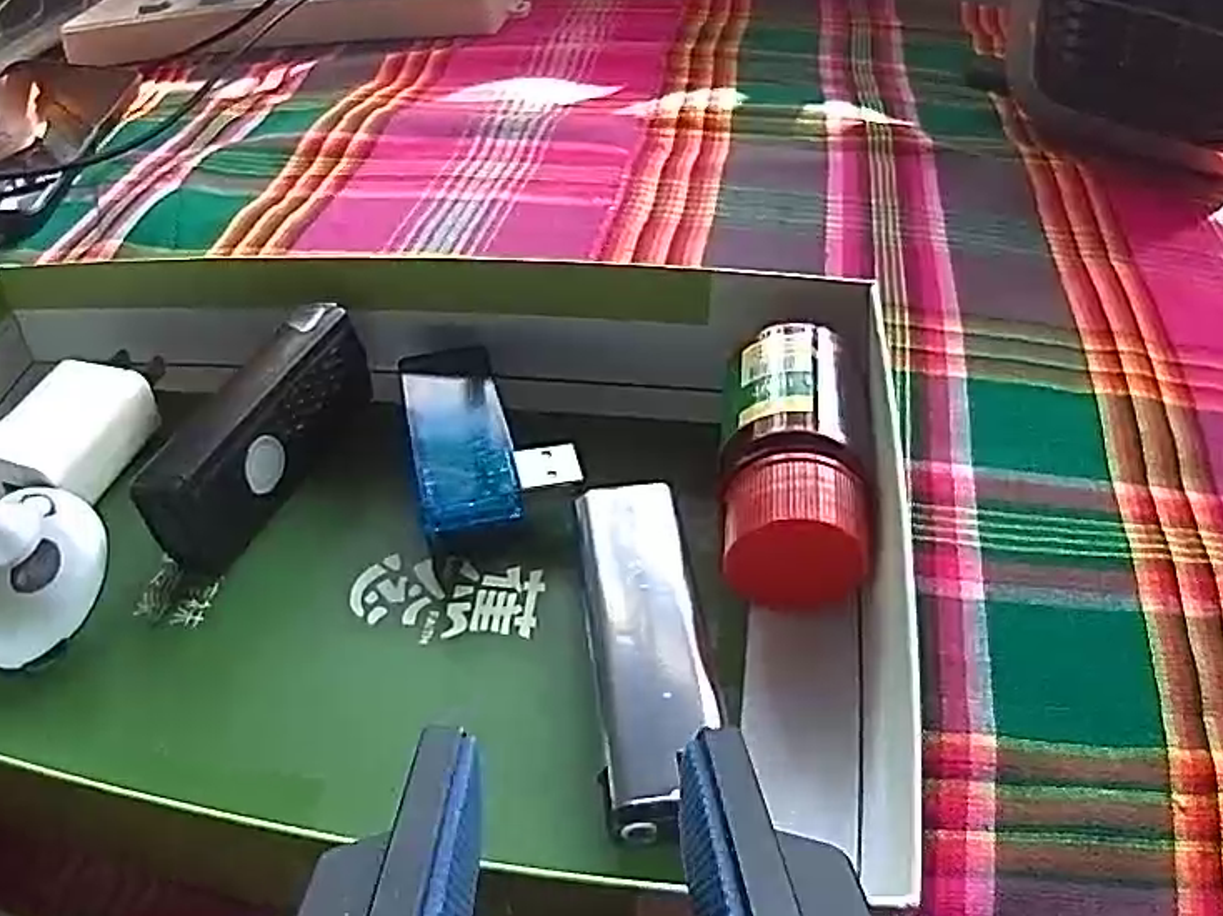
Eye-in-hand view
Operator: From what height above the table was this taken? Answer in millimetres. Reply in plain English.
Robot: The camera is at 161 mm.
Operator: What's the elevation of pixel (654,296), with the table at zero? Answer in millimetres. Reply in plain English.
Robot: Its height is 30 mm.
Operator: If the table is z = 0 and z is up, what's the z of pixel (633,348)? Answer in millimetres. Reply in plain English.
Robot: Its height is 16 mm.
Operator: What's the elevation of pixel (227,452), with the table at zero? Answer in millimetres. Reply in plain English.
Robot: Its height is 26 mm.
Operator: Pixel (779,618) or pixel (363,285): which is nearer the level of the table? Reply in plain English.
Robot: Pixel (779,618) is lower.
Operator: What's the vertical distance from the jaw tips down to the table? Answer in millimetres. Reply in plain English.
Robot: The drop is 44 mm.
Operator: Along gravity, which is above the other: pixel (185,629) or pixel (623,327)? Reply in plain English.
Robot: It's pixel (623,327).
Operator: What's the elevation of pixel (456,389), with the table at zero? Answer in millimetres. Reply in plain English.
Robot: Its height is 18 mm.
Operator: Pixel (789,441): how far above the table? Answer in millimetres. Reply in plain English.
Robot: It's 32 mm up.
